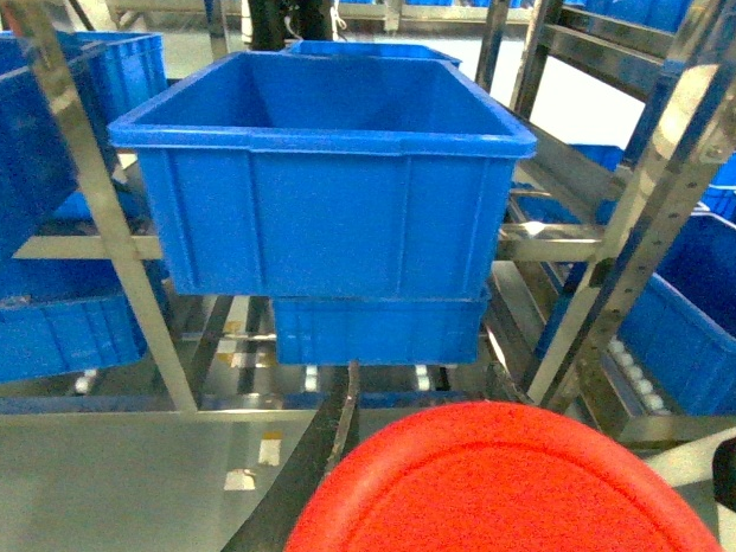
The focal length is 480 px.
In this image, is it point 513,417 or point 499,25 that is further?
point 499,25

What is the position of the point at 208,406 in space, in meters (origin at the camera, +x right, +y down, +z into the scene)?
(-0.302, 0.248, 0.905)

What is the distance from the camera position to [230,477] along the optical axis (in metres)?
1.09

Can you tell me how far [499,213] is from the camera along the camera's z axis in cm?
44.6

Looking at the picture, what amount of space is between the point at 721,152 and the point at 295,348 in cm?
76.8

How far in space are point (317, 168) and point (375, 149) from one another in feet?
0.18

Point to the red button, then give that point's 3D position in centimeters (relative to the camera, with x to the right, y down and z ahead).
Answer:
(511,492), at (2.1, 3.2, 6.9)

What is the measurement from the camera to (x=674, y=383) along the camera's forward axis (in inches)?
33.16

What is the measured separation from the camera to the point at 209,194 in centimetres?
42.4

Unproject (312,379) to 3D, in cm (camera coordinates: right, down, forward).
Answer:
(-11.4, 21.3, 98.0)

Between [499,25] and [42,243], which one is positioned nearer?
[42,243]

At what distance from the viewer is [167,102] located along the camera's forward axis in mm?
472

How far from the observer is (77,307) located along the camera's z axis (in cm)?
86.9

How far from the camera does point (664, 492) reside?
0.07m

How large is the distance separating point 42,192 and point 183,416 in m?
0.48

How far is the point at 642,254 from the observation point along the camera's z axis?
0.72 metres

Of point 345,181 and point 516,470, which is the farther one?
point 345,181

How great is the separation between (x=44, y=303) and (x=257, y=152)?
67.6 cm
